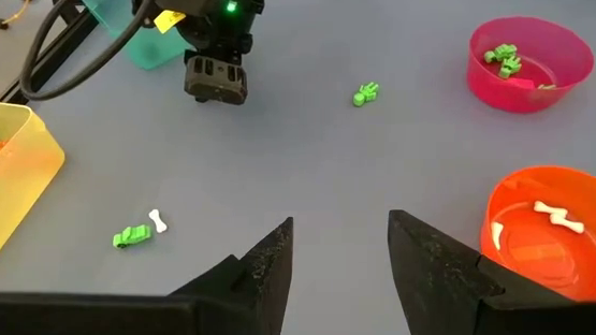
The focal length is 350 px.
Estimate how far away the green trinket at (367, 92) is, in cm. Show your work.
Actual size ≈ 3.3 cm
Opposite edges: (353, 100), (378, 86)
Size in pixels = √((378 - 353)² + (100 - 86)²) = 29 px
Distance = focal length · actual size / size in pixels = 350 · 3.3 / 29 = 39.8 cm
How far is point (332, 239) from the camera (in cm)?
31.0
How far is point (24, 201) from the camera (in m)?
0.347
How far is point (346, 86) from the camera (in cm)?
41.5
